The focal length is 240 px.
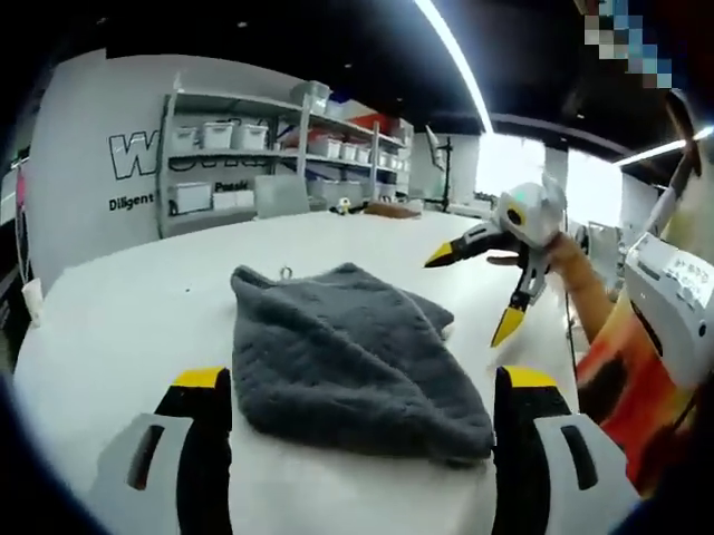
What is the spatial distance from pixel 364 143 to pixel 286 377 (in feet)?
14.336

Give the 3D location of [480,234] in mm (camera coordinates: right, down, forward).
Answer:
(165, -45, 299)

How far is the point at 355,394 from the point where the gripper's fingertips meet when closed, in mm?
48

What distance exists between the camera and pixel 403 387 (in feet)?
0.516

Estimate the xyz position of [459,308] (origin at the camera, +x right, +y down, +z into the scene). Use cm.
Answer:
(16.1, 6.8, 36.3)

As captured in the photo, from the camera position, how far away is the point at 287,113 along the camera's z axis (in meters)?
2.287

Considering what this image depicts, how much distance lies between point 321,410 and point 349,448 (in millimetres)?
40

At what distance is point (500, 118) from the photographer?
369.6cm

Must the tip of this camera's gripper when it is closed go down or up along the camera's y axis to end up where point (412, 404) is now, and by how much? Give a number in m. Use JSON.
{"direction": "down", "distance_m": 0.040}

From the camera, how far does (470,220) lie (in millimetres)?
1622

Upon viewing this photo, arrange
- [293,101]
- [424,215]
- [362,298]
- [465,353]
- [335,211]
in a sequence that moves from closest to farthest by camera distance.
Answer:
[465,353], [362,298], [335,211], [424,215], [293,101]

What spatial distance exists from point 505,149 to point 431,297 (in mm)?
5839

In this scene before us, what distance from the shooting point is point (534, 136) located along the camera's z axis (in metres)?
3.725

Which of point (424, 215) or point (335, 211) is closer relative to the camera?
point (335, 211)

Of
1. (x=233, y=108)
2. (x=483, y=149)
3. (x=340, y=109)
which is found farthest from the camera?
(x=483, y=149)

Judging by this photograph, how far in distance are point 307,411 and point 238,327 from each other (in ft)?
0.461

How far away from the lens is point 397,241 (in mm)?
777

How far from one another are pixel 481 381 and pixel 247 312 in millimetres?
278

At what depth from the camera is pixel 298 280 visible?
0.412 m

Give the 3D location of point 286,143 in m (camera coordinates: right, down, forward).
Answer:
(-1.004, -1.644, 2.721)

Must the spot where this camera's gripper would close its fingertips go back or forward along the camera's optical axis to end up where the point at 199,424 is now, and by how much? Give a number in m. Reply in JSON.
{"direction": "back", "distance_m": 0.070}

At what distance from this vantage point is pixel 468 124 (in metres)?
4.481

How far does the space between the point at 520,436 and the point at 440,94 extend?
4.712 meters

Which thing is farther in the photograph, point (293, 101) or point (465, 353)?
point (293, 101)

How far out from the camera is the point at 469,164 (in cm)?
496.3

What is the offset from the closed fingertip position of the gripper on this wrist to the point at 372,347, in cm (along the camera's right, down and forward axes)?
(1.3, 3.3, 11.3)

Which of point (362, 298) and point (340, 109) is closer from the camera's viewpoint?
point (362, 298)
